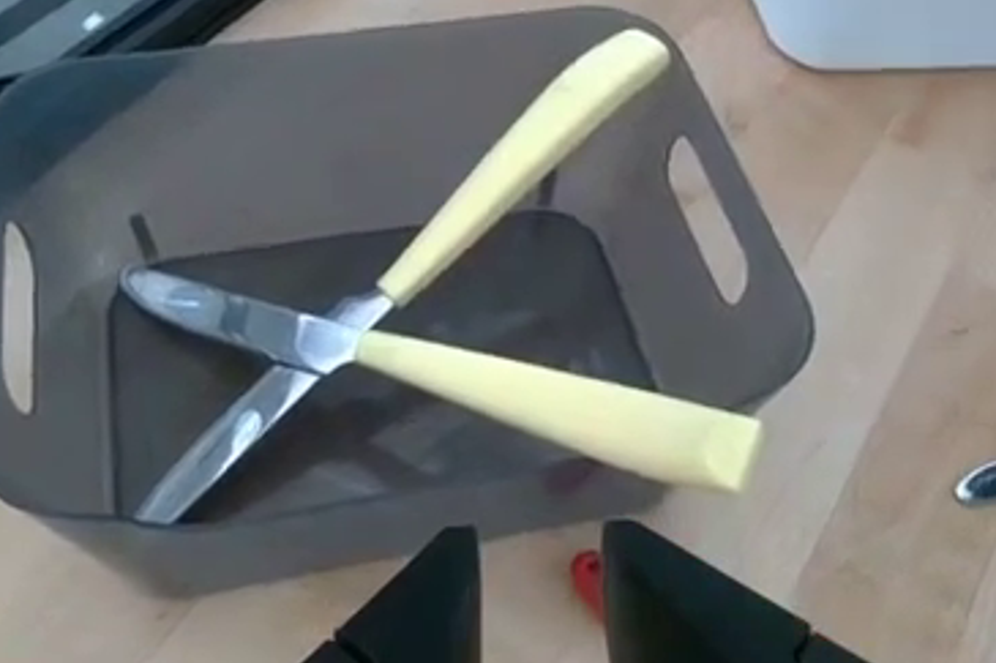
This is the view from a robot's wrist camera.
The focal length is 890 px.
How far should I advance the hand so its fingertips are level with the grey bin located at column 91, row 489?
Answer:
0.132 meters.
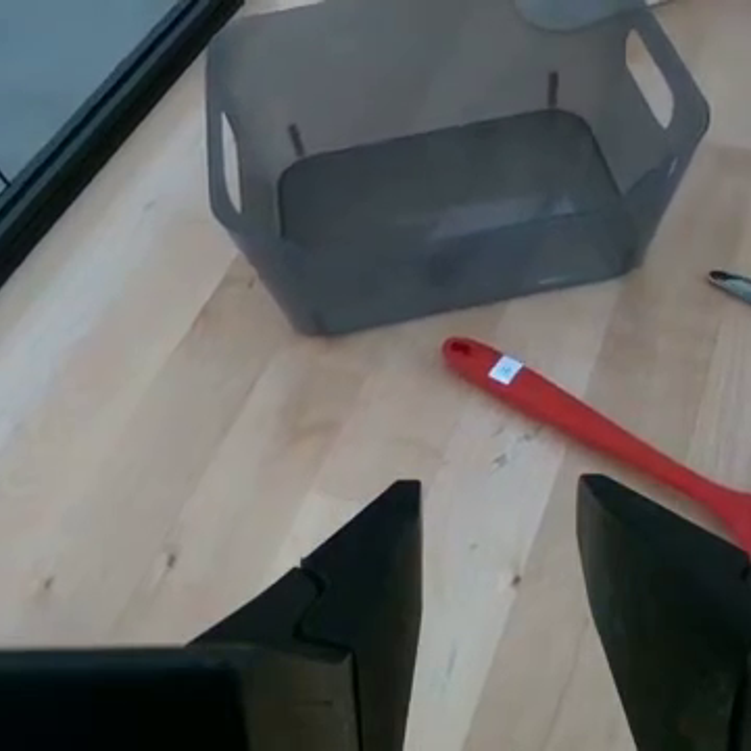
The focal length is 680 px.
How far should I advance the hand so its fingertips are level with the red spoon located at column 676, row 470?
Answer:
0.136 meters.
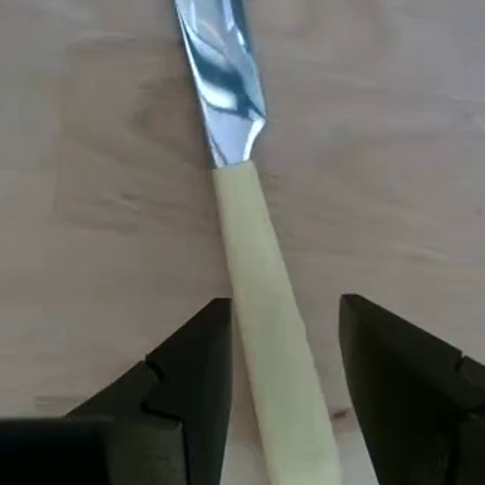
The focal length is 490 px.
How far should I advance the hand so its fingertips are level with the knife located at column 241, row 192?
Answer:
0.020 meters.
